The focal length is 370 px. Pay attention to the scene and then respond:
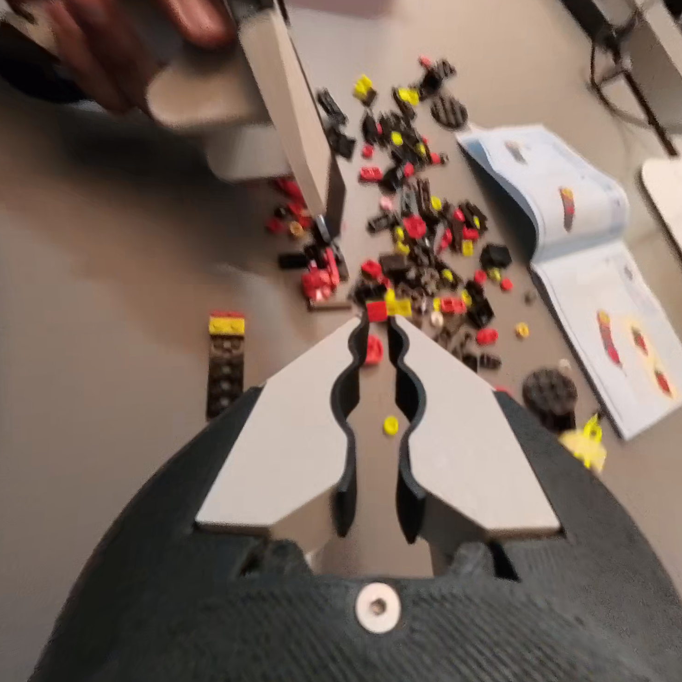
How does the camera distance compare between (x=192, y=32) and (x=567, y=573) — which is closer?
(x=567, y=573)

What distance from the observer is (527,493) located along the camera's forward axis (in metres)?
0.07

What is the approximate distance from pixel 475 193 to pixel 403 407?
0.735 ft

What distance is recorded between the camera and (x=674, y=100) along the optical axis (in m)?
0.40

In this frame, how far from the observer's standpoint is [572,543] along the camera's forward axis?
2.22 inches

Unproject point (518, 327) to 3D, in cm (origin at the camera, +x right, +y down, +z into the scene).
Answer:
(12.0, -0.9, 23.5)

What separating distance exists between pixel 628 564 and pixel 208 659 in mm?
61

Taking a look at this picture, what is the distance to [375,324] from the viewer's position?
21.9cm

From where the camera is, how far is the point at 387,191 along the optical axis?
0.838 ft

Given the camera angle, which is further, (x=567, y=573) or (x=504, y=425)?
(x=504, y=425)

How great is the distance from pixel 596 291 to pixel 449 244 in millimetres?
121

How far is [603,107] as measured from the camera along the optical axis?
0.35m

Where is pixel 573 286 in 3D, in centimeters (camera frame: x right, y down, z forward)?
(17.4, -4.0, 25.8)

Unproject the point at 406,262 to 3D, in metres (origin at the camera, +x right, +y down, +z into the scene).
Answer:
(0.045, -0.049, 0.234)

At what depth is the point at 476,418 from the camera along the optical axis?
82 mm

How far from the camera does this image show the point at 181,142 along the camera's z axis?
23.3 cm

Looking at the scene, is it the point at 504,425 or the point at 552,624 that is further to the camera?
the point at 504,425

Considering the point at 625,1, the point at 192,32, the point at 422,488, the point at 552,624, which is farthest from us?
the point at 625,1

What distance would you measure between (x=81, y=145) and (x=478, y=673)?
0.900 ft

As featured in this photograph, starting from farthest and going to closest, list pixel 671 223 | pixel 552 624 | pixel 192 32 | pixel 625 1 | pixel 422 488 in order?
1. pixel 625 1
2. pixel 671 223
3. pixel 192 32
4. pixel 422 488
5. pixel 552 624

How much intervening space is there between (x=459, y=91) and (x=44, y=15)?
273 mm

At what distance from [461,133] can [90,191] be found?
0.838 ft

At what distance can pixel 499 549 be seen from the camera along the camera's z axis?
0.06 meters
